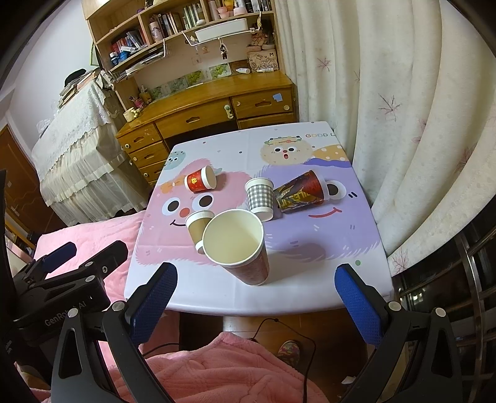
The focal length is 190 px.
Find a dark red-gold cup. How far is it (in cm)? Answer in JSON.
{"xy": [302, 192], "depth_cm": 42.3}
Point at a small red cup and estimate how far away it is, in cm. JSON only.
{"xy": [201, 180], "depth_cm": 53.0}
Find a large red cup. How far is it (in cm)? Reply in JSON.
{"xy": [239, 245], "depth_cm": 29.7}
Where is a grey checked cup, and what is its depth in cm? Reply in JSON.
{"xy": [259, 198], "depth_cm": 43.9}
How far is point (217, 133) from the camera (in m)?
1.14
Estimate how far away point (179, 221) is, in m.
0.53
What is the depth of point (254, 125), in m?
1.10
